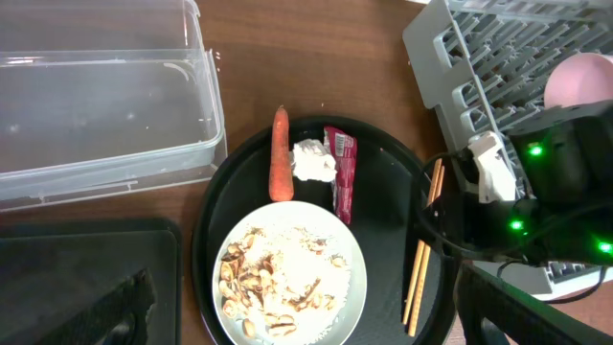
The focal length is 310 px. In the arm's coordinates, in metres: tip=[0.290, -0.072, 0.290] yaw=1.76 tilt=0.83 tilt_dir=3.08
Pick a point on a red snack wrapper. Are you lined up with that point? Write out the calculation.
Red snack wrapper: pixel (341, 143)
Going straight down, the gripper lands at: (238, 282)
Error right in the picture ≈ 0.129 m
Error up in the picture ≈ 0.190 m
Picture right, in the arm's axes = (cos(yaw), sin(yaw)) = (cos(1.76), sin(1.76)) = (-0.188, 0.982)
Picture up, in the arm's axes = (-sin(yaw), cos(yaw)) = (-0.982, -0.188)
Move = error right · picture right + error up · picture up = 0.129 · (-0.188, 0.982) + 0.190 · (-0.982, -0.188) = (-0.211, 0.091) m
Target = tip + move = (0.290, -0.072) + (-0.211, 0.091) = (0.079, 0.019) m
Length of the move = √((-0.211)² + 0.091²) = 0.230 m
Lined up (within 0.02 m)? 0.230 ≥ 0.02, so no
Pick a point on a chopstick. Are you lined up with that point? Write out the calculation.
Chopstick: pixel (422, 255)
Going straight down, the gripper lands at: (238, 282)
Error right in the picture ≈ 0.227 m
Error up in the picture ≈ 0.035 m
Picture right, in the arm's axes = (cos(yaw), sin(yaw)) = (cos(1.76), sin(1.76)) = (-0.188, 0.982)
Picture up, in the arm's axes = (-sin(yaw), cos(yaw)) = (-0.982, -0.188)
Move = error right · picture right + error up · picture up = 0.227 · (-0.188, 0.982) + 0.035 · (-0.982, -0.188) = (-0.077, 0.216) m
Target = tip + move = (0.290, -0.072) + (-0.077, 0.216) = (0.213, 0.144) m
Length of the move = √((-0.077)² + 0.216²) = 0.229 m
Lined up (within 0.02 m)? 0.229 ≥ 0.02, so no
